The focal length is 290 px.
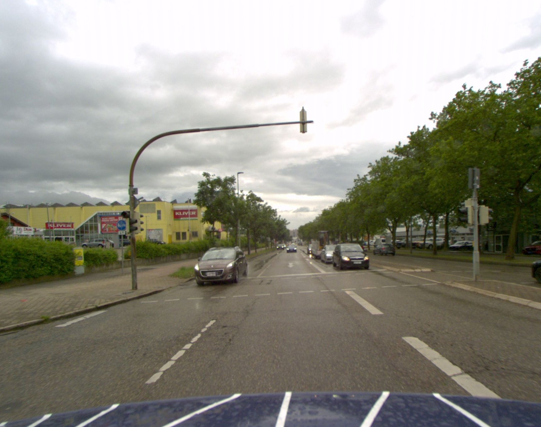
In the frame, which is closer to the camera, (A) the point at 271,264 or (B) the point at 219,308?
(B) the point at 219,308

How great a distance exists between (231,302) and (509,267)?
1813cm

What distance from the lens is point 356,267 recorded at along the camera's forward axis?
15151mm

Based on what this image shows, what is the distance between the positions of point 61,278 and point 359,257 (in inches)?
596

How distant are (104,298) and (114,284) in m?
3.54

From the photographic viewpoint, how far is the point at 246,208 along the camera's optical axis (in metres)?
31.3

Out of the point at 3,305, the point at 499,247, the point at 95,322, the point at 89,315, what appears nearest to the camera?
the point at 95,322

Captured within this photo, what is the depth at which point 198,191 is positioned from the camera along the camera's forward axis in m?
21.7

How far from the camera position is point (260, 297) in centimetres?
909

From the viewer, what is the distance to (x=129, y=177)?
37.0 feet

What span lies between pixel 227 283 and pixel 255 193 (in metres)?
27.0

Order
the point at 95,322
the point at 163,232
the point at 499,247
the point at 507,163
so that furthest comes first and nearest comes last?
the point at 163,232 → the point at 499,247 → the point at 507,163 → the point at 95,322

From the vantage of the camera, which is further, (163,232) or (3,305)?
(163,232)

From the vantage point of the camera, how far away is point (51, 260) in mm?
13984

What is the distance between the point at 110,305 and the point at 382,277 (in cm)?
1049

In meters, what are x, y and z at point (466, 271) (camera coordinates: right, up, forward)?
(10.52, -3.10, 14.47)

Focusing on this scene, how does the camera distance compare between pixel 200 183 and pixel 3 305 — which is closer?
pixel 3 305

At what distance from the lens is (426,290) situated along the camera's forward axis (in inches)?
350

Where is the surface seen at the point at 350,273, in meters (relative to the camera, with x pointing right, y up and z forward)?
(4.28, -3.18, 14.73)

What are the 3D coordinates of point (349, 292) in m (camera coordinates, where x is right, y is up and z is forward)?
(2.70, -2.67, 9.31)

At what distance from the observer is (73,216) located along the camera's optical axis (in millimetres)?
73511

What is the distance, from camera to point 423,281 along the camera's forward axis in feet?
35.2

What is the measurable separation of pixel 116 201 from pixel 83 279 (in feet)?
216
